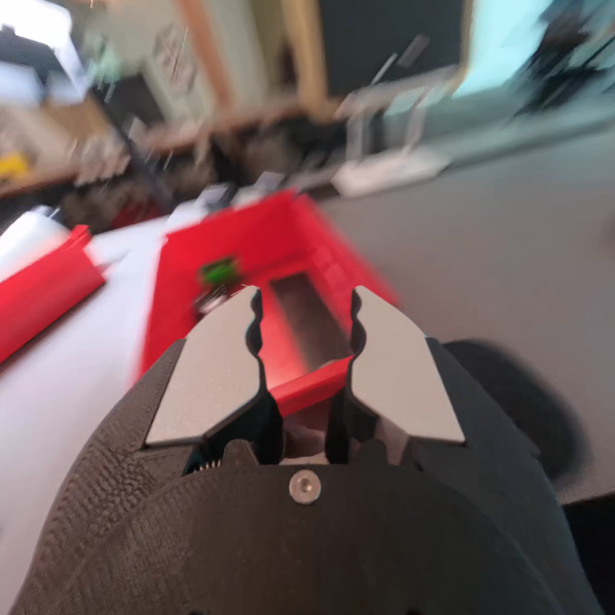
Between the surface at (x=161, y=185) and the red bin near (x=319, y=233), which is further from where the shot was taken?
the surface at (x=161, y=185)
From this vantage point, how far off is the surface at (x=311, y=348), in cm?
31.9 cm
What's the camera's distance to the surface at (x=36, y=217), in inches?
18.1 in
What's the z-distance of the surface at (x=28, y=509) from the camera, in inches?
10.4 in
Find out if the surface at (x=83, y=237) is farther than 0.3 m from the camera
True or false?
true
